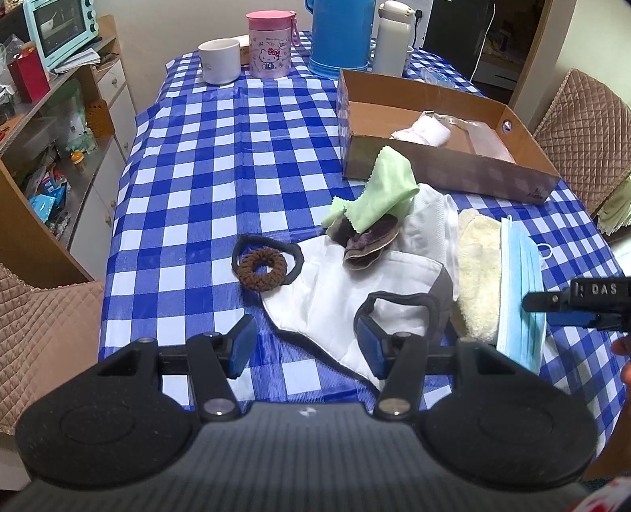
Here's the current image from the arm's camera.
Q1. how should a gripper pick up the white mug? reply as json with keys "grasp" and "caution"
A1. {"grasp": "close gently around the sides of the body or hold the handle", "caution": "keep it upright in case there's liquid inside, and don't bump the pink cup beside it"}

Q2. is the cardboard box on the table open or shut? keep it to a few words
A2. open at the top

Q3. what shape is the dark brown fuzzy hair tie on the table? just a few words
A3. a round ring

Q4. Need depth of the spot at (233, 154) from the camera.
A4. 374 mm

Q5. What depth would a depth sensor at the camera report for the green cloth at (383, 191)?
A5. 235 mm

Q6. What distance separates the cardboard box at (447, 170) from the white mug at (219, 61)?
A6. 449 mm

